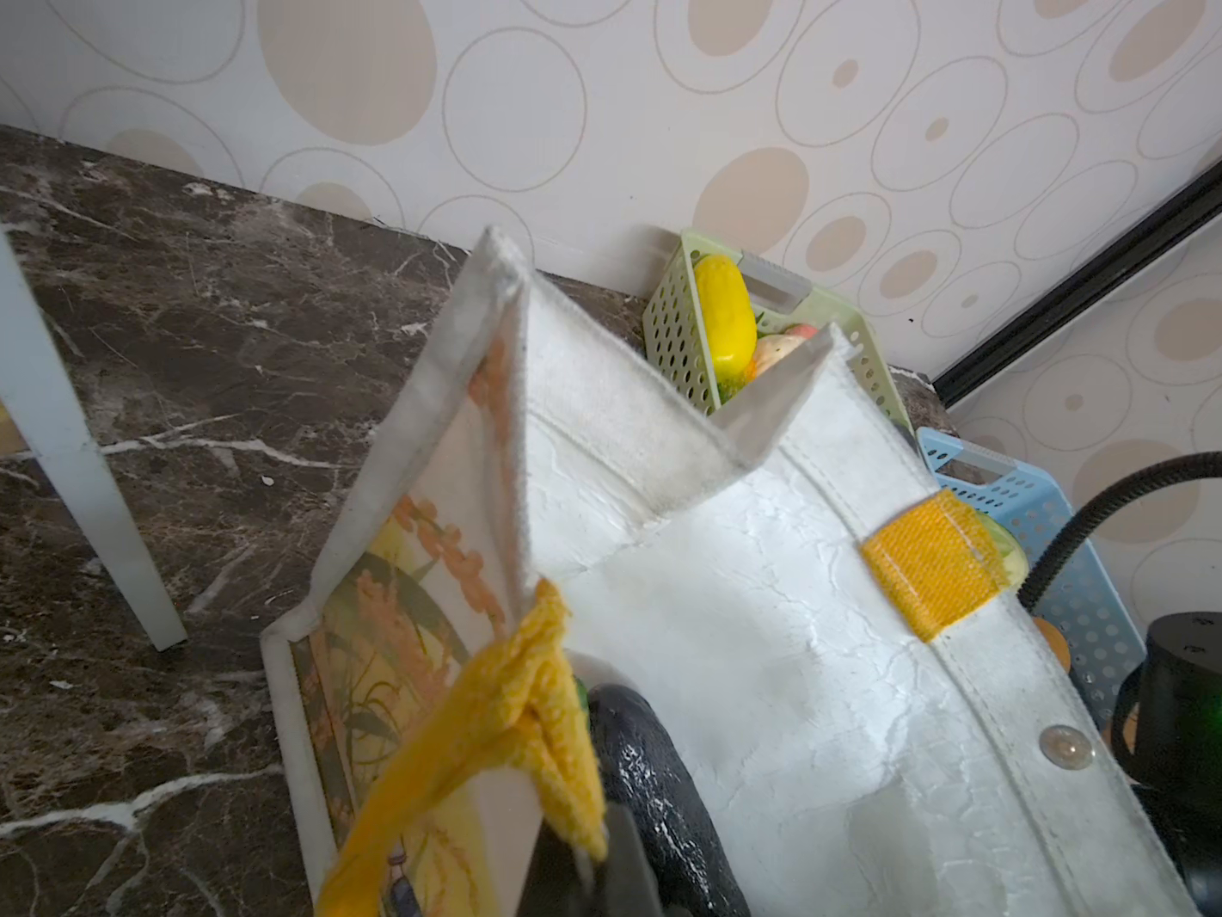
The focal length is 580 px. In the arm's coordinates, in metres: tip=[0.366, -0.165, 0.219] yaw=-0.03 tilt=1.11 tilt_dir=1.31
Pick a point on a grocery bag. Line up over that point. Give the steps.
Grocery bag: pixel (758, 553)
Where the gripper would land: (372, 904)
Offset right in the image ≈ 0.095 m
Offset up in the image ≈ 0.098 m
Image right, in the arm's axes = (cos(yaw), sin(yaw)) = (cos(-0.03), sin(-0.03)) = (1.000, -0.030)
Image up, in the arm's axes = (-sin(yaw), cos(yaw)) = (0.030, 1.000)
Move = offset right × image right + offset up × image up = 0.095 × (1.000, -0.030) + 0.098 × (0.030, 1.000) = (0.098, 0.095) m
Target = tip + move = (0.366, -0.165) + (0.098, 0.095) = (0.464, -0.070) m
Distance to move = √(0.098² + 0.095²) = 0.136 m
Lined up before the move (within 0.02 m)? 0.136 ≥ 0.02, so no
